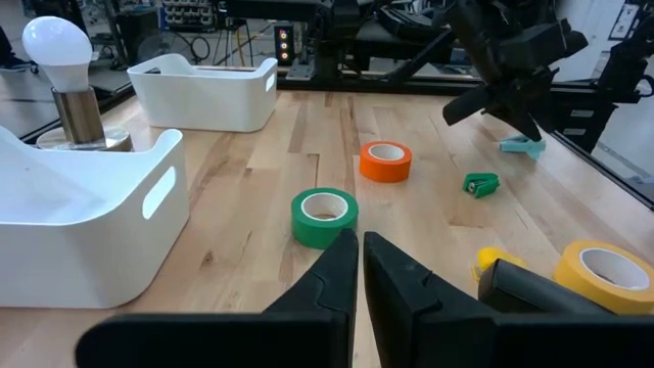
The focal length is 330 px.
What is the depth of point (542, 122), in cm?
43.0
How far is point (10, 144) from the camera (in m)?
0.296
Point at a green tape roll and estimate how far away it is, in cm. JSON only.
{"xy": [323, 205], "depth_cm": 31.8}
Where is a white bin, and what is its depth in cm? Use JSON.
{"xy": [94, 204], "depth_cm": 32.0}
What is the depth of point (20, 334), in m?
0.210
